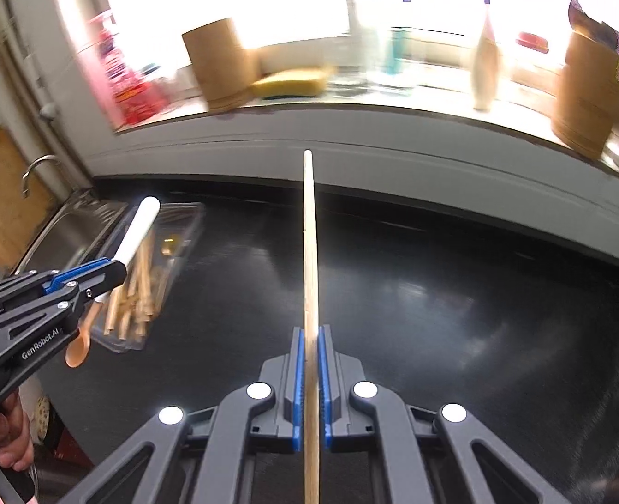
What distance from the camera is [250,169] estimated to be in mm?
456

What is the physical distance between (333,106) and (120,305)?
41.9 cm

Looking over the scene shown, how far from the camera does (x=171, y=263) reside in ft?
1.406

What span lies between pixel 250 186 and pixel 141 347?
313mm

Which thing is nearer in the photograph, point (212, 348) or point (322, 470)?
point (322, 470)

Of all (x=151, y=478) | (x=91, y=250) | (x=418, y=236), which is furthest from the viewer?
(x=91, y=250)

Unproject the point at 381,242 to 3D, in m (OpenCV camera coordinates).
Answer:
(0.100, -0.014, 0.383)

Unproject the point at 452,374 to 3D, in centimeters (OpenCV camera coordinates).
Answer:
(15.3, 12.9, 25.4)

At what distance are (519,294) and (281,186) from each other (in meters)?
0.386

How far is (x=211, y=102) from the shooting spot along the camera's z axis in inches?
14.08

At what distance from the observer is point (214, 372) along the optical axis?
0.995ft

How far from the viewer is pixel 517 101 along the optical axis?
0.259 meters

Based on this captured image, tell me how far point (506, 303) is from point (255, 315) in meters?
0.320

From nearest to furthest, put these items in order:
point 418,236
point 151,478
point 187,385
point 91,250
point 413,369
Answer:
1. point 151,478
2. point 413,369
3. point 187,385
4. point 418,236
5. point 91,250

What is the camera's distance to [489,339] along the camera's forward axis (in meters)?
0.267

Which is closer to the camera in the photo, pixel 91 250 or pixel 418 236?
pixel 418 236

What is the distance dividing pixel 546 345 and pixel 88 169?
1.206m

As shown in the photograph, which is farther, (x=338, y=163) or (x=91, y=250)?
(x=91, y=250)

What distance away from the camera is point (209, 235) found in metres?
0.455

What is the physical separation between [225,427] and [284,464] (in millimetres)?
238

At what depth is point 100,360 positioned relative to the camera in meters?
0.333

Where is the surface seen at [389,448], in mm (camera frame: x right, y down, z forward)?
(18, 44, 51)

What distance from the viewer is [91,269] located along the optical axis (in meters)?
0.146
